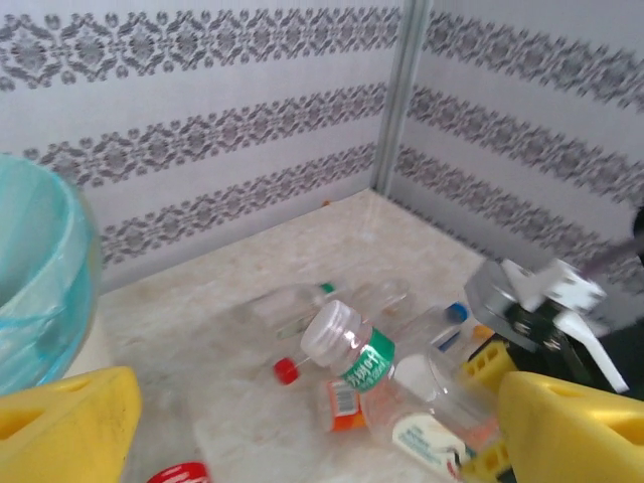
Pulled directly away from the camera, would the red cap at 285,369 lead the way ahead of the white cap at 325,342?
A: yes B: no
A: yes
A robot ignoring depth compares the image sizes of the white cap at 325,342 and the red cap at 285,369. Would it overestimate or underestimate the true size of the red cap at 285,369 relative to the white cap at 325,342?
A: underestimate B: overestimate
A: underestimate
